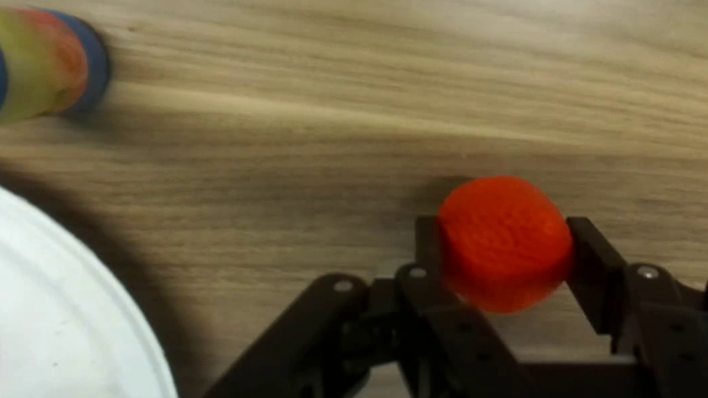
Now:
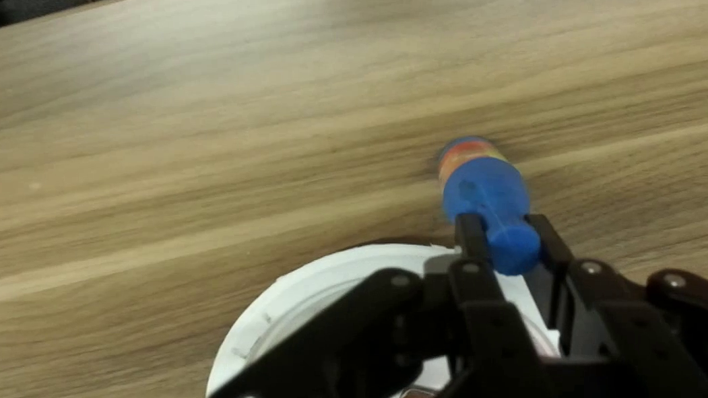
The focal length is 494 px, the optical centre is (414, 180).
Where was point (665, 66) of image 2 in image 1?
[380, 19]
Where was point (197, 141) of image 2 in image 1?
out of view
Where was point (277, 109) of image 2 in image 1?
out of view
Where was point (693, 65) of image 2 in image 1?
[417, 32]
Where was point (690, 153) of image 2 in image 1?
[390, 153]
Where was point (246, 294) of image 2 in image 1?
out of view
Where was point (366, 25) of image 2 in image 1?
out of view
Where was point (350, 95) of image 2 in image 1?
out of view
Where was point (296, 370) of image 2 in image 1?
on the gripper
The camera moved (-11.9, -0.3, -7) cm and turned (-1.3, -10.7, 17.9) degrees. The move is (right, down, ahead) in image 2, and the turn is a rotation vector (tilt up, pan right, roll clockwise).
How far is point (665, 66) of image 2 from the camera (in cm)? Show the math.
Same point in image 1: (380, 19)
Lens distortion: small
Corrected for the turn = (380, 19) rotated by (1.3, 10.7, -17.9) degrees = (421, 11)
Shift in x = 421 - 665 = -244 px
Pixels from centre = 421 - 414 = 7 px
Depth = (focal length * move right - pixels from centre * move ahead) / shift = (494 * (-11.9) - 7 * (-7)) / (-244) = (-5878.6 - (-49)) / (-244) = -5829.6 / (-244) = 23.9 cm
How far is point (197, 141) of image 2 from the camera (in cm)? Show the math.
Same point in image 1: out of view, so can't triangulate
Depth by eye: about 24.7 cm
